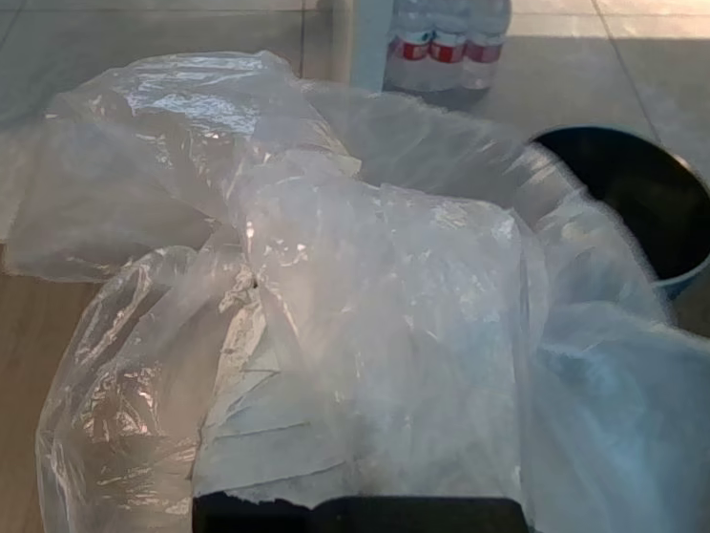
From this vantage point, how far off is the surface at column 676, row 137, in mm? 1137 mm.
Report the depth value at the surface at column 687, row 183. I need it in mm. 665 mm.
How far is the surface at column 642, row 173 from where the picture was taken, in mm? 689 mm.
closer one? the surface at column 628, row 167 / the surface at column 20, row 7 The surface at column 628, row 167.
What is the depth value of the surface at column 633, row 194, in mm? 706 mm.
